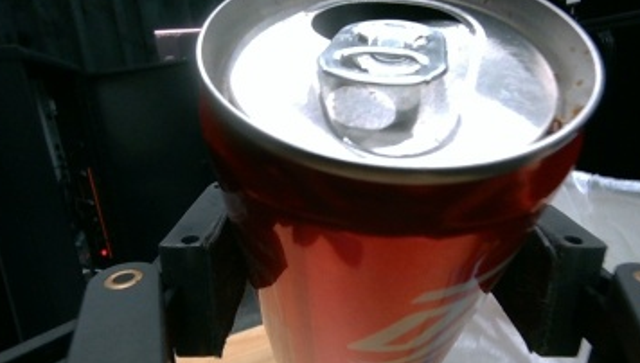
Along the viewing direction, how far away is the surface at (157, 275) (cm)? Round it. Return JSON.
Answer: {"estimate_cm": 7}
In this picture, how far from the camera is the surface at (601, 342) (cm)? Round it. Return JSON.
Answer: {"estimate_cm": 7}
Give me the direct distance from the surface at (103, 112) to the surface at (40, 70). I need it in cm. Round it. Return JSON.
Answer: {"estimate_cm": 32}
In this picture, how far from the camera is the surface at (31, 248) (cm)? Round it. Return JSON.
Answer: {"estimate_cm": 117}
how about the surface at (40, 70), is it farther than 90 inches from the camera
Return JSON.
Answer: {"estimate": false}
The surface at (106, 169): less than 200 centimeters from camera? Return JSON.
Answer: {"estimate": true}
